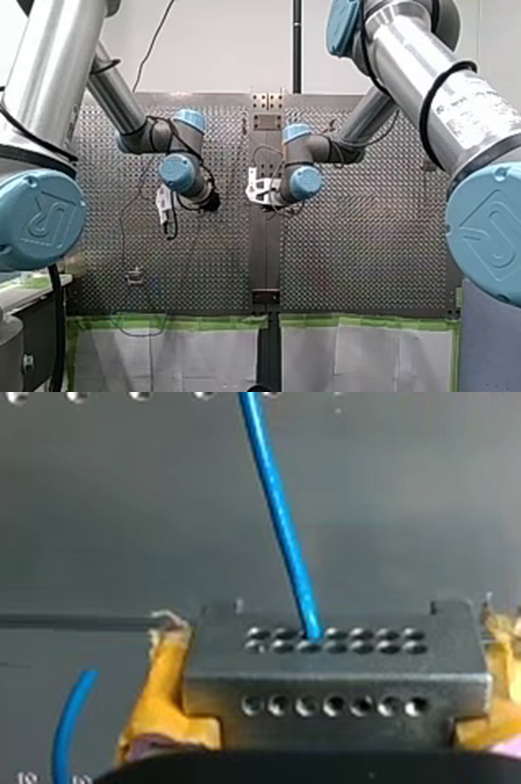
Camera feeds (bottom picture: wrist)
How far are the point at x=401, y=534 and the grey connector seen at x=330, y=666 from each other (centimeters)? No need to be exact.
about 12 centimeters

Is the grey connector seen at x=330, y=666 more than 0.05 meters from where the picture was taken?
yes

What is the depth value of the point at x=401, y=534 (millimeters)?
about 237 millimeters

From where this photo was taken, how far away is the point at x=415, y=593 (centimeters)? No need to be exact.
about 24 centimeters

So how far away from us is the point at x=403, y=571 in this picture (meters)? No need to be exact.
about 0.24 meters

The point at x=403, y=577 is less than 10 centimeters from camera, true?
no

